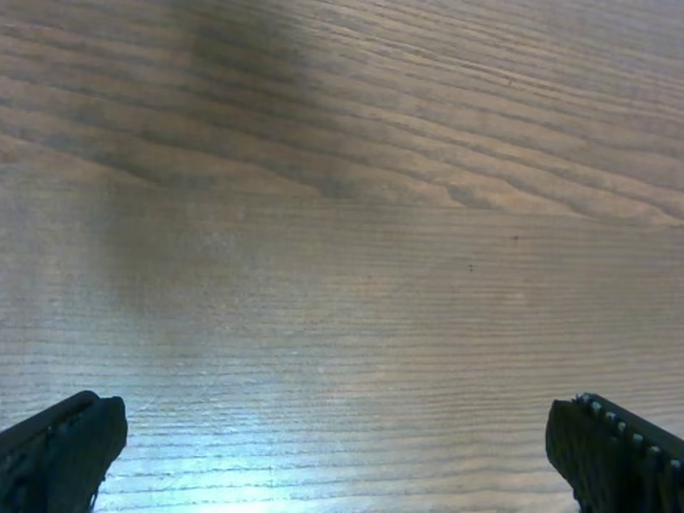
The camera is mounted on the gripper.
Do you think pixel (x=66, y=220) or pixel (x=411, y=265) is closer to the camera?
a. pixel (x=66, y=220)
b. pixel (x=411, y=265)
a
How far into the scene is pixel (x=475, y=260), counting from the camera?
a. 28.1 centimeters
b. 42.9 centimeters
a
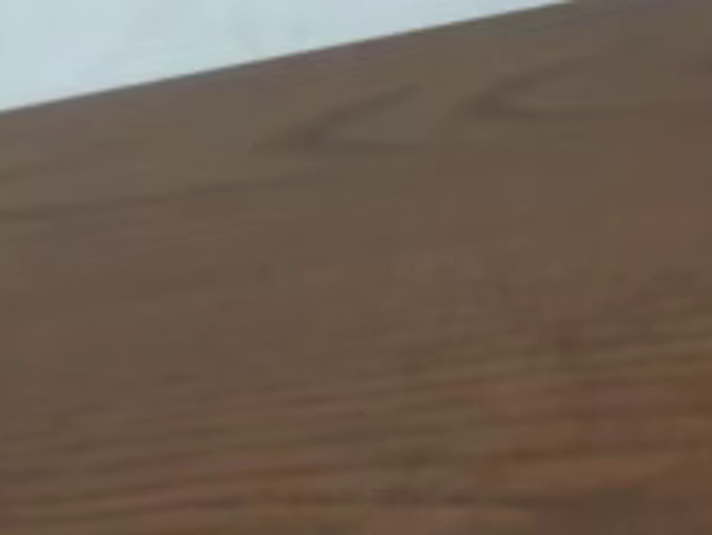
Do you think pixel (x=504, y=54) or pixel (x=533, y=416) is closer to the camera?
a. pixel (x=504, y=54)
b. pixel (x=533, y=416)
b
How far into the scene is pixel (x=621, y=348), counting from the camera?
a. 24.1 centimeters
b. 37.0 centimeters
b
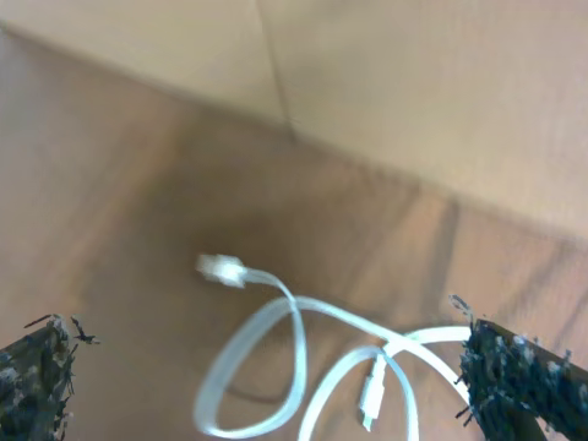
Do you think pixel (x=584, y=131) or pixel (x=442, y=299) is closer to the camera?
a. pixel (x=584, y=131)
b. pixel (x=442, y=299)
a
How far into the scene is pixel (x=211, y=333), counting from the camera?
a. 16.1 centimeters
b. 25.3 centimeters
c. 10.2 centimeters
b
